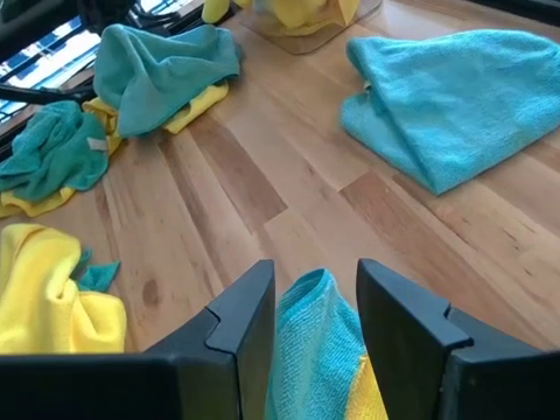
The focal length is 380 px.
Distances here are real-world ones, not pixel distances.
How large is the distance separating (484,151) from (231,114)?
30.3 cm

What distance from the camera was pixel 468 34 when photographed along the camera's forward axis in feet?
1.225

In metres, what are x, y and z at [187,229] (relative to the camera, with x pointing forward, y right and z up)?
(0.393, -0.096, -0.020)

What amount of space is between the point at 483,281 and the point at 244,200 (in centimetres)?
22.7

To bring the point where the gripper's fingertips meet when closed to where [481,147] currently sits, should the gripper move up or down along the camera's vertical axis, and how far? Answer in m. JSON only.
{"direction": "up", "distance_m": 0.069}

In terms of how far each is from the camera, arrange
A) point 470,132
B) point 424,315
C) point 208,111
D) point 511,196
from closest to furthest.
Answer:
point 424,315
point 511,196
point 470,132
point 208,111

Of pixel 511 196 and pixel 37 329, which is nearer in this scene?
pixel 511 196

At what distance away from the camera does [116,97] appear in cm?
49.2

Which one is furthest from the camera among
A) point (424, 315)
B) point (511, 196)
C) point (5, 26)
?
point (5, 26)

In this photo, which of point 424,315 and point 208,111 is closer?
point 424,315

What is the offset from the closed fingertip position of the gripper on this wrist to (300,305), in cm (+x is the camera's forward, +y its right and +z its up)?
(12.8, 0.1, -4.1)

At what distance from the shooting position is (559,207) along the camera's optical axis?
265mm

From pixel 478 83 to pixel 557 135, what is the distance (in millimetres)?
81

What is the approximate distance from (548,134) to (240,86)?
36.4cm

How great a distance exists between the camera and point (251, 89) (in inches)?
19.88

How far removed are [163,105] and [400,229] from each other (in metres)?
0.348

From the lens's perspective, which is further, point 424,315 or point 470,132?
point 470,132

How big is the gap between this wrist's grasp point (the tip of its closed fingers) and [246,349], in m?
0.049

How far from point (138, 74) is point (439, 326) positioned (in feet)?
1.611

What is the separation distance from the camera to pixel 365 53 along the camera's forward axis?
407 mm

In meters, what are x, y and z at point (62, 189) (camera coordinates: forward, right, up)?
(0.503, -0.289, 0.027)

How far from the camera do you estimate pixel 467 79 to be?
13.67 inches

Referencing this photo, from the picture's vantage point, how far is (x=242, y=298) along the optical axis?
0.079m

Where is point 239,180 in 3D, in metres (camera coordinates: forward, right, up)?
(0.407, -0.043, 0.032)

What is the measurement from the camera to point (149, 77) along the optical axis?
1.577ft

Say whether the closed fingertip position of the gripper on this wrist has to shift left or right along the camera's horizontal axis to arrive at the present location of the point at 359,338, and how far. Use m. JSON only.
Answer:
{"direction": "right", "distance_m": 0.041}

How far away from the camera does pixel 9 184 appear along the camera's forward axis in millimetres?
500
